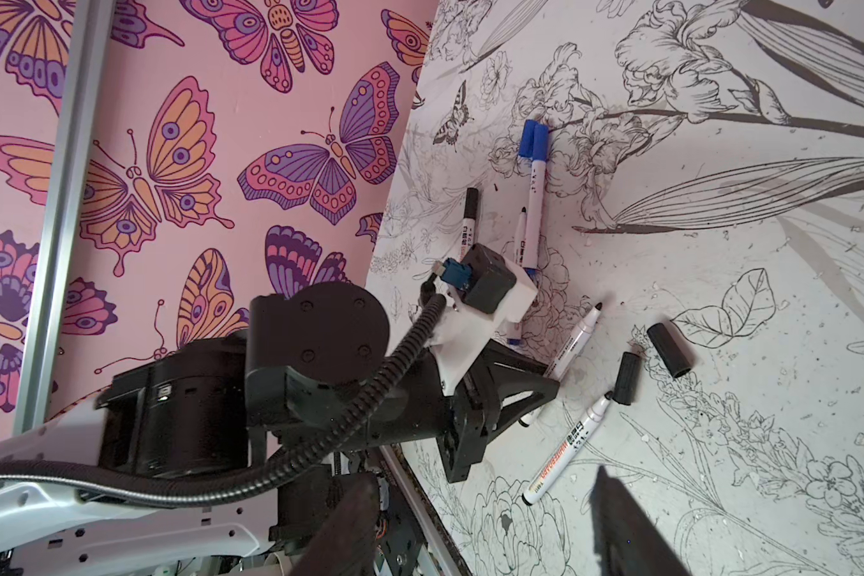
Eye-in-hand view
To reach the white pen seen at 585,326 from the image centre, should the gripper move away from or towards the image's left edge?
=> away from
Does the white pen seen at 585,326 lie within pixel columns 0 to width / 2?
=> no
